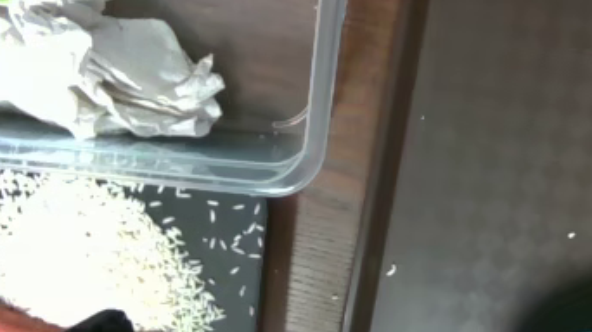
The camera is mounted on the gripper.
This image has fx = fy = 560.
Question: What's the distance to the spot at pixel (35, 30) from the camera position? Use cm.
Answer: It's about 27.6 centimeters away.

Question: Could you estimate how far the spot at pixel (390, 113) is from the camera? Use cm.
Answer: Somewhere near 30.0 centimeters.

Question: How far off is the spot at pixel (59, 244) from whoever took this picture? Use cm.
Answer: About 34.3 centimeters.

Question: Give the 3D distance separating the spot at pixel (390, 113) and the spot at pixel (542, 300). Use cm.
Answer: I'd say 13.5 centimeters.

Question: how far away is the spot at pixel (542, 300) from the camera in this shot
Use cm.
Answer: Looks like 29.8 centimeters.

Question: Find the distance between the spot at pixel (28, 248) and the camera. Use cm.
Answer: Somewhere near 34.7 centimeters.

Question: What's the straight distance from the spot at pixel (38, 121) over to the spot at pixel (59, 244)? Use cm.
Answer: Roughly 7.5 centimeters in a straight line.

Question: If you measured straight from the spot at pixel (257, 213) to the spot at pixel (35, 30) with a ruler, what would you get? Use cm.
Answer: Somewhere around 13.8 centimeters.

